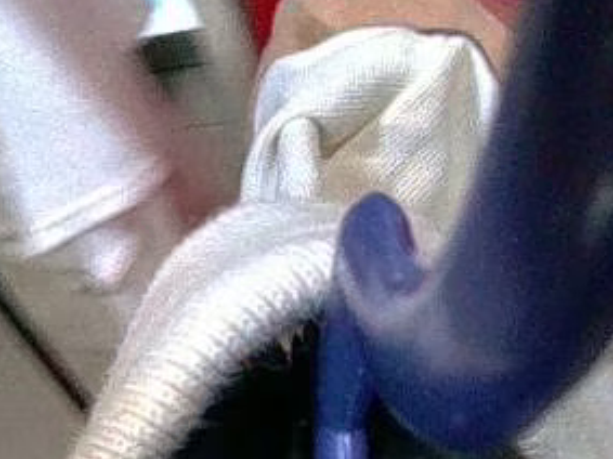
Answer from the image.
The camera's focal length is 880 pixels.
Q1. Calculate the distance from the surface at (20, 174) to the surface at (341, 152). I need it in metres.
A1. Approximately 0.336 m

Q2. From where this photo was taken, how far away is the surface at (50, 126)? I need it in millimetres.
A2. Approximately 442 mm

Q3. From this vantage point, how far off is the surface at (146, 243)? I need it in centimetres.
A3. Approximately 46.8 cm

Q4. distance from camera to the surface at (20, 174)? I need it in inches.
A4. Approximately 17.5 in

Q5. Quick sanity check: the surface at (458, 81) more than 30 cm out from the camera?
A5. No

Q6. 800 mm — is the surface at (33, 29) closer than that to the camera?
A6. Yes

